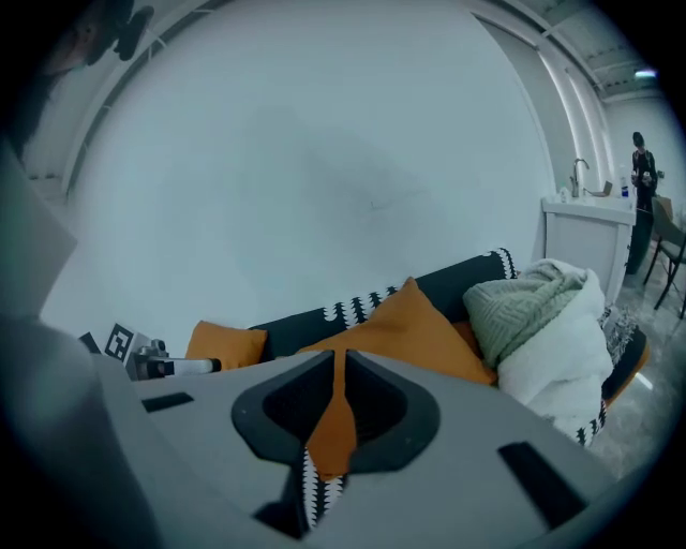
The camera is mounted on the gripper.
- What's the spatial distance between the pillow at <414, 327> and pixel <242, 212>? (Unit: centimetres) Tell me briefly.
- The distance from the pillow at <414, 327> to pixel <242, 212> is 64.6 cm.
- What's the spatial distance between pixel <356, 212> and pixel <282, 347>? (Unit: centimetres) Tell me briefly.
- The distance from pixel <356, 212> to pixel <282, 347> is 54.3 cm.
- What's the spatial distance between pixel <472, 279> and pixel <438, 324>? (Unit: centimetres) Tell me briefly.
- The distance from pixel <472, 279> to pixel <438, 324> is 31.1 cm.
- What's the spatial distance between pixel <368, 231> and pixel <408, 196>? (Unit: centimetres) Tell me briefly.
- The distance from pixel <368, 231> to pixel <408, 196> is 18.5 cm.
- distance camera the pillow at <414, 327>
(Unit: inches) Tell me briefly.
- The pillow at <414, 327> appears at a camera distance of 14.5 in.
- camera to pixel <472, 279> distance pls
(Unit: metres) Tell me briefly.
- Pixel <472, 279> lies at roughly 0.518 m from the camera.
